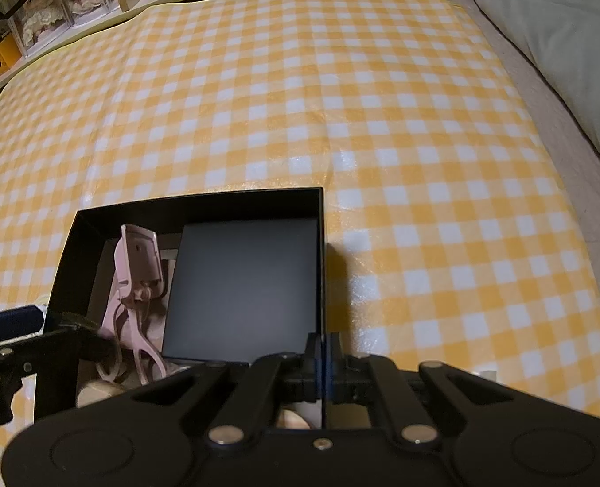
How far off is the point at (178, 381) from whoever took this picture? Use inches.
The camera is 3.1 in from the point at (178, 381).
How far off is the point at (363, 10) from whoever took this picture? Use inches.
The camera is 15.4 in from the point at (363, 10).
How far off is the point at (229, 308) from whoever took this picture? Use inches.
The camera is 7.6 in from the point at (229, 308).
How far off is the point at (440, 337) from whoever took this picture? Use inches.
The camera is 8.2 in from the point at (440, 337).
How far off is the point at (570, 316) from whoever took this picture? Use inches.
The camera is 7.9 in from the point at (570, 316).
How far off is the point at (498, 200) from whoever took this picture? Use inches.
The camera is 10.0 in from the point at (498, 200).
